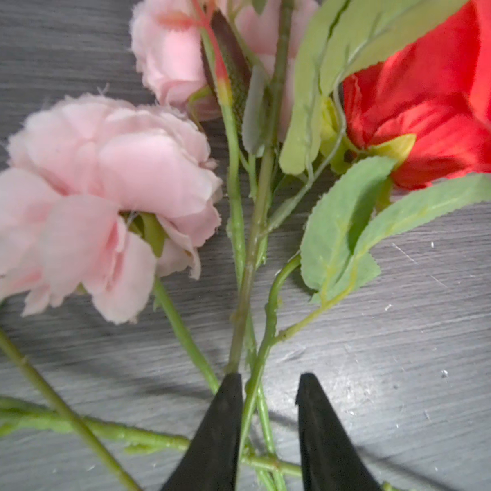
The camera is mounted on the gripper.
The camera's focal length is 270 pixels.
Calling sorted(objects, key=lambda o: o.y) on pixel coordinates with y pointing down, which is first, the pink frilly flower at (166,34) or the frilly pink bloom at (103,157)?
the pink frilly flower
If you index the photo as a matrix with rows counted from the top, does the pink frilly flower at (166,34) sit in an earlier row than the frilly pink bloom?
yes
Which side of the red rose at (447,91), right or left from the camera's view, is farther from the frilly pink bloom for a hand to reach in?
right
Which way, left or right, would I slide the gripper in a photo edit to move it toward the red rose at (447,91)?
right
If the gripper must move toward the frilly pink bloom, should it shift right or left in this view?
left
